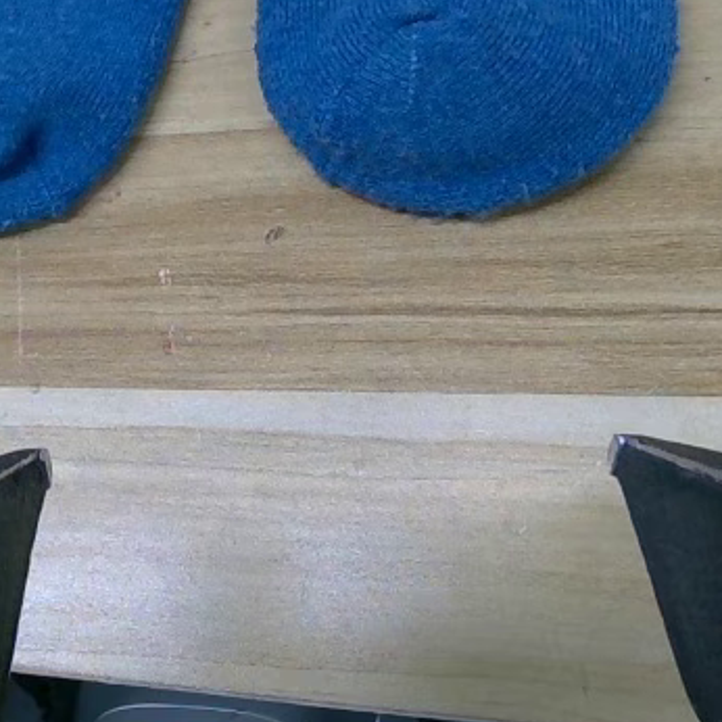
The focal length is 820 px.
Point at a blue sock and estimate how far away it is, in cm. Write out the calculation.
Location: (468, 40)
Opposite edges: (257, 50), (675, 50)
Size in pixels = 675 - 257 = 418 px
Physical size: about 8.1 cm
Depth = focal length * physical size / size in pixels = 820 * 8.1 / 418 = 15.9 cm
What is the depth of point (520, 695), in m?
0.135
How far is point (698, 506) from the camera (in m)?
0.085
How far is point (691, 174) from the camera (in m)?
0.147
